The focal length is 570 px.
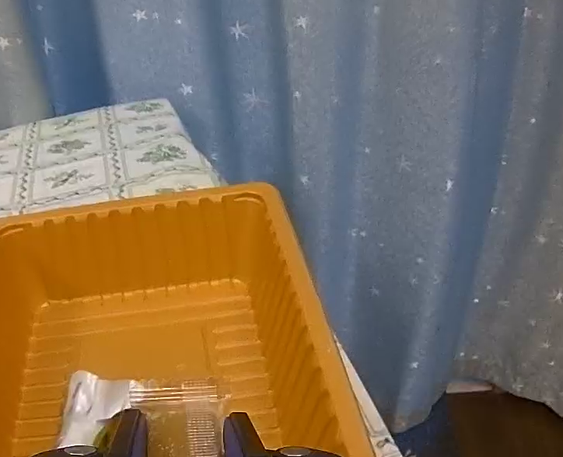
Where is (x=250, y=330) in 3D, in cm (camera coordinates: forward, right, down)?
(38.4, -2.0, 6.8)

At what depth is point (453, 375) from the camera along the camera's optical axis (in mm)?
1251

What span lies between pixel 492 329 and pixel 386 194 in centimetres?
48.1

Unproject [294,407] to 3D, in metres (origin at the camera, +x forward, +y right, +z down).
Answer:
(0.298, 0.008, 0.094)

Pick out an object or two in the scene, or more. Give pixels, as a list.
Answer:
- clear plastic packet (187, 449)

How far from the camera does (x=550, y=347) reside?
1145 mm

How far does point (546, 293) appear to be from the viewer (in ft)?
3.581

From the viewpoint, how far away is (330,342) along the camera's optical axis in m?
0.284

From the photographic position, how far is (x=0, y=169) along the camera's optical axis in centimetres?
60.3

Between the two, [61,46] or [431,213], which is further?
[431,213]

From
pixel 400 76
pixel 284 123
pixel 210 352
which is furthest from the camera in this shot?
pixel 284 123

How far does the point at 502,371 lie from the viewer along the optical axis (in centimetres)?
123.2

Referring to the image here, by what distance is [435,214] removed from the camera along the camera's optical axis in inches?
34.35

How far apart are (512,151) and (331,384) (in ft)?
2.644

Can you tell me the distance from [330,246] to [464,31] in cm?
40.9

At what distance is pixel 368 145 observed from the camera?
2.833 feet

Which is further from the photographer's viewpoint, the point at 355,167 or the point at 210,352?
the point at 355,167

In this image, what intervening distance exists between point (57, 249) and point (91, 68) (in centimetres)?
47.4
